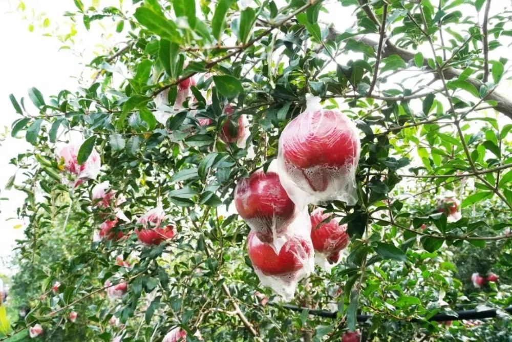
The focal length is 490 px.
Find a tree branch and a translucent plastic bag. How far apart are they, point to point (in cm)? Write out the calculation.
Tree branch: at (379, 50), depth ≈ 62.0 cm
Translucent plastic bag: at (319, 156), depth ≈ 60.9 cm
Difference in the image plane ≈ 15.6 cm
Depth difference = 62.0 − 60.9 = 1.1 cm
Straight-line distance = √(difference in the image plane² + depth difference²) = √(15.6² + 1.1²) = 15.6 cm
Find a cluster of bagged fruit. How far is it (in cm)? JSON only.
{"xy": [293, 193], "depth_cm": 67.1}
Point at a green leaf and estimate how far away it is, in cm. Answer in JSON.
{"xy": [157, 23], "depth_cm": 42.8}
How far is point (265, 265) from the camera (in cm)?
76.1
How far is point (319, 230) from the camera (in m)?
0.842
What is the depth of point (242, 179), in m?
0.718
